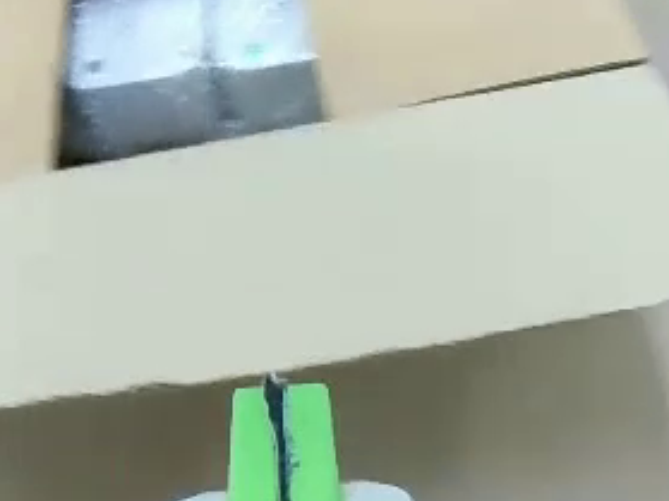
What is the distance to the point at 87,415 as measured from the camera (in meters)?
0.376

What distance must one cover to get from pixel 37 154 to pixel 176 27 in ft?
0.331

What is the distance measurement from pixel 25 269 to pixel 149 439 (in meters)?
0.130

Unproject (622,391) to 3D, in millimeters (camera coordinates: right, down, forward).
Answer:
(126, 62, 362)

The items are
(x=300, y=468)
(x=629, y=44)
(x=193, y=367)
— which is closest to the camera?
(x=300, y=468)

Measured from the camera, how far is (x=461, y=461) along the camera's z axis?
0.354 meters

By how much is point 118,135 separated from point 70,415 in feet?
0.440

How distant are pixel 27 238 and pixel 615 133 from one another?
0.662 feet

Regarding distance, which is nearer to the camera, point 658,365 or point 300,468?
point 300,468

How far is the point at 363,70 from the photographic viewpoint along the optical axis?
328 mm

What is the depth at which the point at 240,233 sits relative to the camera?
0.265 metres

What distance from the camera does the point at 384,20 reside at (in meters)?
0.339

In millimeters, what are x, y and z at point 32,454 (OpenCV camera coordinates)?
(-134, 94, 368)

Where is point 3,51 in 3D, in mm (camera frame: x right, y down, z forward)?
(-143, -86, 351)

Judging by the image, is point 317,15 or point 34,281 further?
point 317,15

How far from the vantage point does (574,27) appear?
1.076 ft

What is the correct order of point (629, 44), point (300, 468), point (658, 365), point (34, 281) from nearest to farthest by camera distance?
point (300, 468) < point (34, 281) < point (629, 44) < point (658, 365)

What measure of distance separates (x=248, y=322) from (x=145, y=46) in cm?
20.0

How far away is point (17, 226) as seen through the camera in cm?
28.7

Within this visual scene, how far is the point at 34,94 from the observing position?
0.337 m

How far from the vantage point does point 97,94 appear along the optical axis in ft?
1.239

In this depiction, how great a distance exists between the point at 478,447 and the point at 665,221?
15.0 cm
